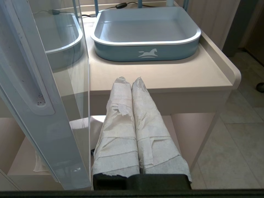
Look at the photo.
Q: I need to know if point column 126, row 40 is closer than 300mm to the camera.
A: no
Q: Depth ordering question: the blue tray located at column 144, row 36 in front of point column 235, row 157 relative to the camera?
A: yes
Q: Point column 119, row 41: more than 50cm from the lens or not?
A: yes
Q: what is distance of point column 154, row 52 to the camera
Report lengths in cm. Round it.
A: 52cm
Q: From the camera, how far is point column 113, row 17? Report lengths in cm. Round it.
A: 77cm
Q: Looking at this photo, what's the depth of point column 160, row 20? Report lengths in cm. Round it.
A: 78cm
